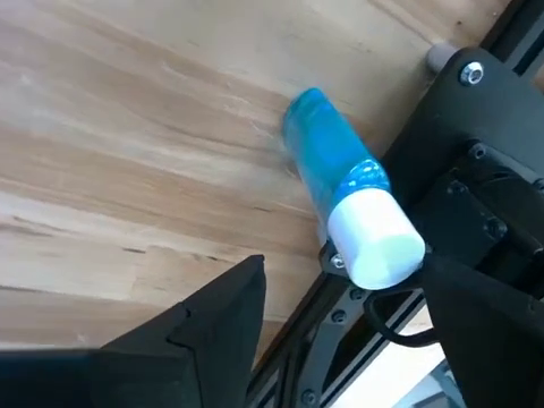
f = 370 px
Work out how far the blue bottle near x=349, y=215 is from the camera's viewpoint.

Approximately 4in.

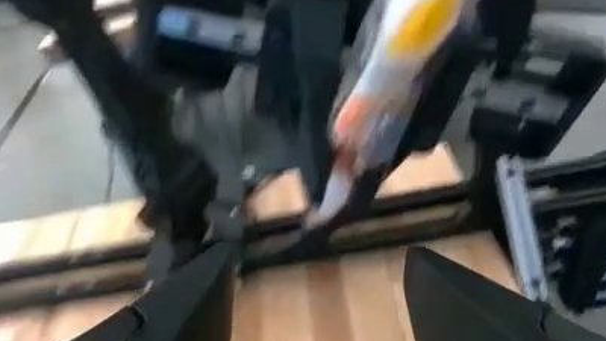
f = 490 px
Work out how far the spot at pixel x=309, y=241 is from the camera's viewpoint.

Approximately 23in.

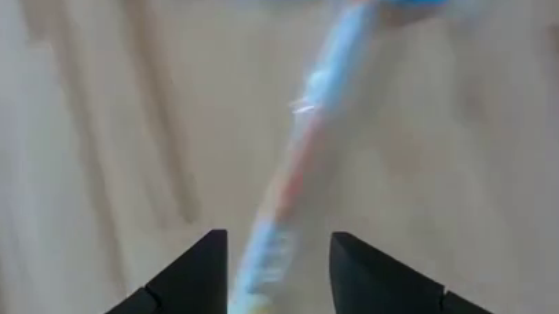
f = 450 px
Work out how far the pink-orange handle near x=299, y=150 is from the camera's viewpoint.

Approximately 9in.

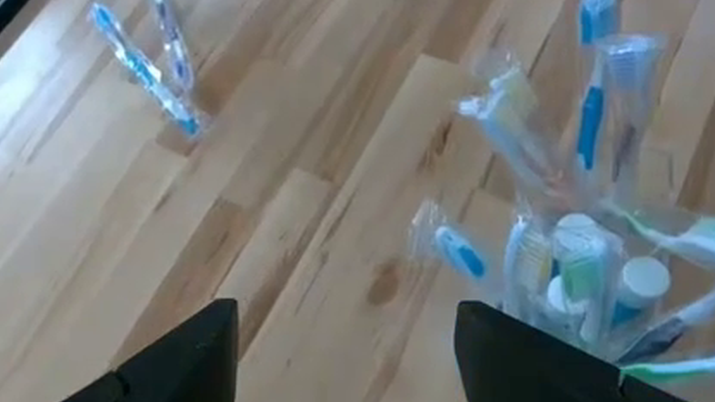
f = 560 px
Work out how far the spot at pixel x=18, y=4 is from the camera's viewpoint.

Approximately 22in.

